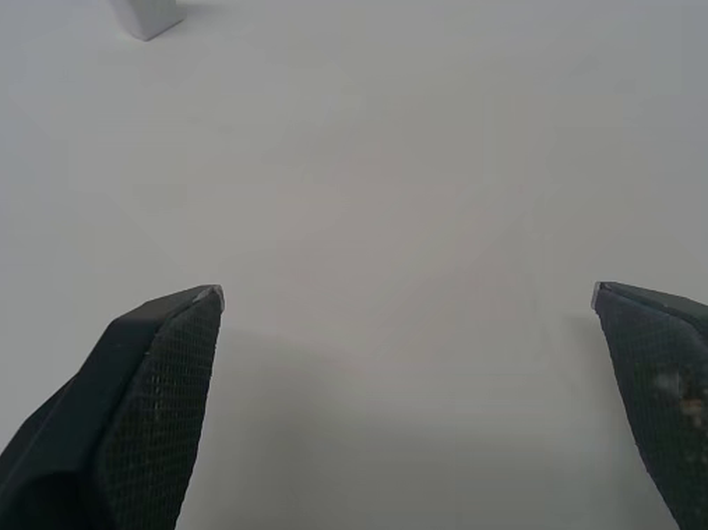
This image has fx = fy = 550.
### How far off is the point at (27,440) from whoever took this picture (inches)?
2.4 inches

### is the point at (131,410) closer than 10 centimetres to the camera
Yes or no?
yes

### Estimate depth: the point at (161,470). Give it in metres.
0.072 metres

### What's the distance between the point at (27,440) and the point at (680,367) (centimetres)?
8.1 centimetres

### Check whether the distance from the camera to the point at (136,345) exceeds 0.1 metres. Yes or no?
no

